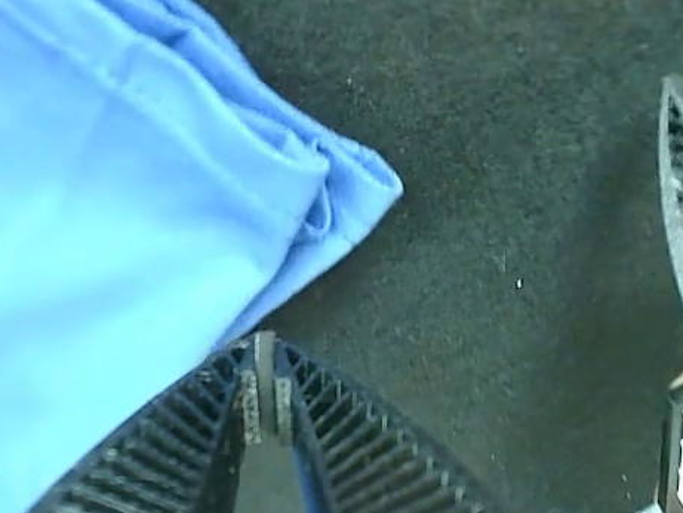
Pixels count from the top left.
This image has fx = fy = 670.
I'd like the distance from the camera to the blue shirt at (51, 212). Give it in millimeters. About 171 mm.
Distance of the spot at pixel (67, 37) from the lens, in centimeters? It's about 14.9 cm away.
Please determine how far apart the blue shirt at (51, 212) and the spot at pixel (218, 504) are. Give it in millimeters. Around 101 mm.
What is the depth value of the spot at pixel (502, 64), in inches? The depth is 6.8 in.
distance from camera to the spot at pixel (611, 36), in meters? 0.173 m.
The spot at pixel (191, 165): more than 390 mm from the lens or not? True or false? false
